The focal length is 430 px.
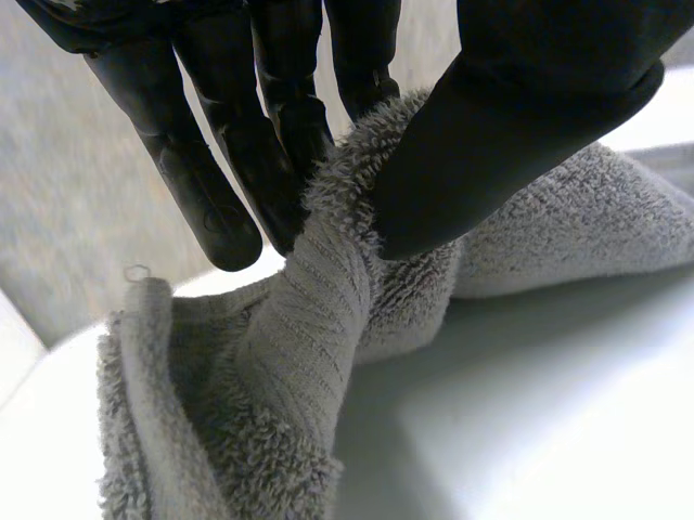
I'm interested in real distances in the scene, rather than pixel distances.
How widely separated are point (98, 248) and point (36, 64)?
10.04 inches

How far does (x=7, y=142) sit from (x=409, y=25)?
2.005 ft

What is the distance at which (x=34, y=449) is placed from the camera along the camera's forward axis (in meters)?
0.379

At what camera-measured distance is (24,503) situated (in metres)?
0.312

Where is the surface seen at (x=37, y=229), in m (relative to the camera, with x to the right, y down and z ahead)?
(-0.446, -0.050, 0.605)

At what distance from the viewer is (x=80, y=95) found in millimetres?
577

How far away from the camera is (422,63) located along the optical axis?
0.706 meters

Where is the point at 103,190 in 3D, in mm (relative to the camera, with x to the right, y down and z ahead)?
(-357, -107, 617)

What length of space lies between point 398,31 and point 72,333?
70.0 cm

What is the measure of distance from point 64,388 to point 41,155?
1.068ft

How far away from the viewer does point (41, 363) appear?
589mm

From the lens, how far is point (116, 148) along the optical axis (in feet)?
1.993

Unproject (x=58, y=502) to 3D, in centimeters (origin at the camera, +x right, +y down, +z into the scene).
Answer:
(-20.4, 16.8, 29.7)

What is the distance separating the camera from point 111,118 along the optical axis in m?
0.595

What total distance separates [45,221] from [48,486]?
1.388 ft

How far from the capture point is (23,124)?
1.860 feet

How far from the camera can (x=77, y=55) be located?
22.22 inches

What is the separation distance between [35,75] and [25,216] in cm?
19.1
